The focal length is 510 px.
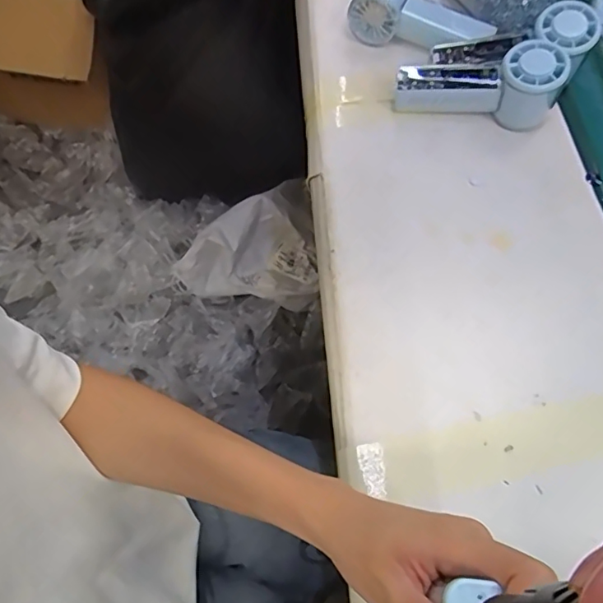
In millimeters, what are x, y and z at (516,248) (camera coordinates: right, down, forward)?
(190, -46, 458)

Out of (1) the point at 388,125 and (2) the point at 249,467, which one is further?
(1) the point at 388,125

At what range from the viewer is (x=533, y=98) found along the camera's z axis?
47.1cm

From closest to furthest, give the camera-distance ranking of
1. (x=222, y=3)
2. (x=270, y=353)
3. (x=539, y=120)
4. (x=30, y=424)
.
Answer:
(x=30, y=424) → (x=539, y=120) → (x=222, y=3) → (x=270, y=353)

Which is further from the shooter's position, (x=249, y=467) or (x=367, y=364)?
(x=367, y=364)

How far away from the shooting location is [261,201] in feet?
3.895

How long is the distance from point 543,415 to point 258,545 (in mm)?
268

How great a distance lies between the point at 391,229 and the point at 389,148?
0.092 meters

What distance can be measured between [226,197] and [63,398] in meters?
0.872

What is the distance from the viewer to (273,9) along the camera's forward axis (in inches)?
32.51

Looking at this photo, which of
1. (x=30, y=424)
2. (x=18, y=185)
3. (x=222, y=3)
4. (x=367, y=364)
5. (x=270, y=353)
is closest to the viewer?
(x=30, y=424)

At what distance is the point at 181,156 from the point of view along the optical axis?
1144 mm

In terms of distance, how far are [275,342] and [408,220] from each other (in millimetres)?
720

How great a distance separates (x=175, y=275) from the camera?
1.209 metres

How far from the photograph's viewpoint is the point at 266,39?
868 mm

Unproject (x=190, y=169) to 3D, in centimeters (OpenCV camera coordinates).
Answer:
(-24.6, -28.9, 115.4)

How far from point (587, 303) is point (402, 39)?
1.080 feet

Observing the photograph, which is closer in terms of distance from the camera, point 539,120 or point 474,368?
point 474,368

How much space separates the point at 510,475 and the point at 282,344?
82.3 cm

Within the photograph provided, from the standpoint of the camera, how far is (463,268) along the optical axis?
1.499 ft

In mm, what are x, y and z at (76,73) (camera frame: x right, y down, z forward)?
(-489, -491, 1136)

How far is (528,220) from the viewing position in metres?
0.469

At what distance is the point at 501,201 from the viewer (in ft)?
1.577
